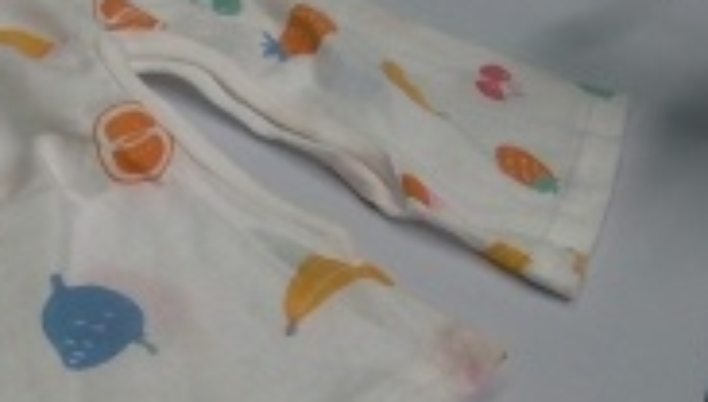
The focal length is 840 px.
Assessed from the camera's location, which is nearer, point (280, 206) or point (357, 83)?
point (280, 206)

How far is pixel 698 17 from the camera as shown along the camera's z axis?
513mm

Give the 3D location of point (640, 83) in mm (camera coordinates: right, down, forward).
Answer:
(129, -53, 422)

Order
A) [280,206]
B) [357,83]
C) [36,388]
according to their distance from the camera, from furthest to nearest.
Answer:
[357,83] > [280,206] > [36,388]

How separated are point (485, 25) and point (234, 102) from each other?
17.1cm

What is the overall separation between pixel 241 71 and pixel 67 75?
0.250 ft

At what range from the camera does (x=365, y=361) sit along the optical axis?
221 mm

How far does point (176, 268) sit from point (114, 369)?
4.1 cm

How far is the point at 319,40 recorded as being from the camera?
35.8 cm

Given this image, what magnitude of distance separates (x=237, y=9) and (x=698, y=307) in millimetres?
213

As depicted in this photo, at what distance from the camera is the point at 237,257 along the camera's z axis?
23.8cm

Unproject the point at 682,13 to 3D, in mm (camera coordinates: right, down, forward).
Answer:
(178, -102, 515)

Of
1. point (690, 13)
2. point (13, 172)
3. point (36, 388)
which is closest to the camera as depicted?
point (36, 388)

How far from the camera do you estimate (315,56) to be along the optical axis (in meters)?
0.350

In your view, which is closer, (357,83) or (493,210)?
(493,210)

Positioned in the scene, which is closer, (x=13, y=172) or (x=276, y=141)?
(x=13, y=172)

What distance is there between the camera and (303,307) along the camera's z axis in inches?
9.04

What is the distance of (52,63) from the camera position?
0.266m

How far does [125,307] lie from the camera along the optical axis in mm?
210

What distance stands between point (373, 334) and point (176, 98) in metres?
0.123

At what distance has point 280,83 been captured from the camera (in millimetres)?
326

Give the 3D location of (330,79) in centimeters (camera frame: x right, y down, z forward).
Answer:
(-1.1, -4.7, 33.6)

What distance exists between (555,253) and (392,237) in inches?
2.12
